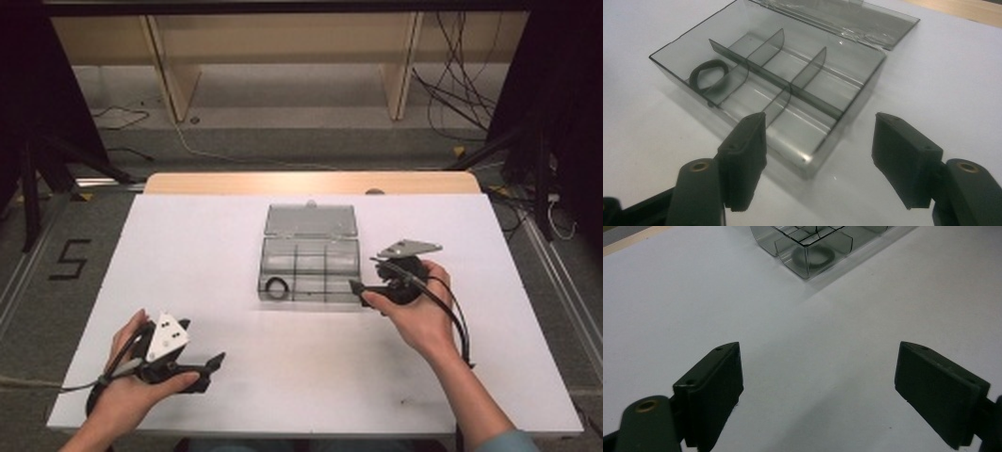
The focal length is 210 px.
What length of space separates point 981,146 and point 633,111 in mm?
335

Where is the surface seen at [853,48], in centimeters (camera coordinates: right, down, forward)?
(4.8, -6.0, 19.1)

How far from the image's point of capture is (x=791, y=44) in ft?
0.797

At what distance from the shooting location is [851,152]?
0.576ft

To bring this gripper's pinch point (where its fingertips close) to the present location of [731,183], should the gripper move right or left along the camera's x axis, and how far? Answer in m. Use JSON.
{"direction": "left", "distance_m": 0.032}

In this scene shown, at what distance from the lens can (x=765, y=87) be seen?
0.701 ft

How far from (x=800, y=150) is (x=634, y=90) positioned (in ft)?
0.674

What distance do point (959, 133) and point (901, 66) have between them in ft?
0.290

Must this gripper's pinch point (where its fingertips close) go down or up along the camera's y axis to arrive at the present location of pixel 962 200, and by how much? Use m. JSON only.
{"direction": "down", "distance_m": 0.017}

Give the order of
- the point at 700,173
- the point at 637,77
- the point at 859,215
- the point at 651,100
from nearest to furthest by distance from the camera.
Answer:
the point at 700,173 < the point at 859,215 < the point at 651,100 < the point at 637,77

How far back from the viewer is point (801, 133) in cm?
18.5

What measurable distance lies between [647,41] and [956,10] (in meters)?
0.441

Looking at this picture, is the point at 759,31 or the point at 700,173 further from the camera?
the point at 759,31

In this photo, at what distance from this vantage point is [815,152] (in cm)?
17.2

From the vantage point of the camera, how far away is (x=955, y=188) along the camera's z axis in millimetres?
58

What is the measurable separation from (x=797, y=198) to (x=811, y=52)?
0.511 ft

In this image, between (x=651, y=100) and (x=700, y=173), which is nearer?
(x=700, y=173)

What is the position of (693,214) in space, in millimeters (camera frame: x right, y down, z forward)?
(-26, 24, 48)

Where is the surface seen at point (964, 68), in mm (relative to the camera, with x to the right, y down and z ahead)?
(173, -46, 216)

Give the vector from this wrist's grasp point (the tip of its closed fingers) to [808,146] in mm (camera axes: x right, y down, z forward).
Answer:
(-3, 23, 66)

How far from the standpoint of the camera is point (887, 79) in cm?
21.5

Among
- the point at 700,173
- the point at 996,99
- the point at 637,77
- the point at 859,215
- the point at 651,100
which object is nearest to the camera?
the point at 700,173

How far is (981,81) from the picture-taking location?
0.206 meters

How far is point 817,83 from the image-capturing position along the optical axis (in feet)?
0.708

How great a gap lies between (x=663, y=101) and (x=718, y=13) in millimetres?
112

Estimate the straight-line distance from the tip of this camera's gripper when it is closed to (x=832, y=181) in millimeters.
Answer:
72

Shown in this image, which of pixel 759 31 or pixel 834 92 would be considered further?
pixel 759 31
